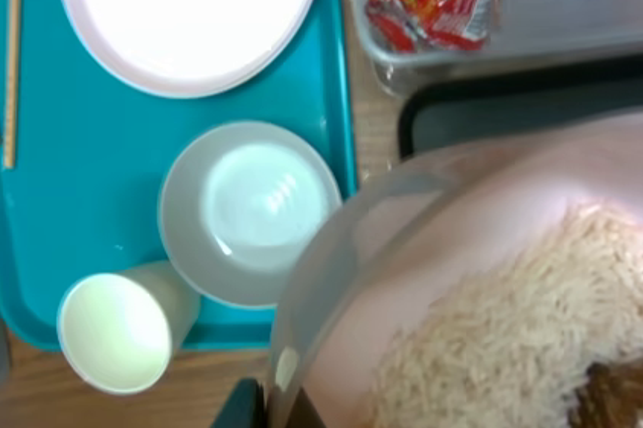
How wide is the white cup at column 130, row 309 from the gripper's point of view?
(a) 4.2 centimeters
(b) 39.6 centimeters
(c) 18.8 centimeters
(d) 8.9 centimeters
d
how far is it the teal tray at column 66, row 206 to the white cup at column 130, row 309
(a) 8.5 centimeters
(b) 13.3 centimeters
b
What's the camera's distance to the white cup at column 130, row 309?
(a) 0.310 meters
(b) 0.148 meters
a
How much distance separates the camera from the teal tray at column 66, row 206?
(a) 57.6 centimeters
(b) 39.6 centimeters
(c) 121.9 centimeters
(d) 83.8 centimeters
b
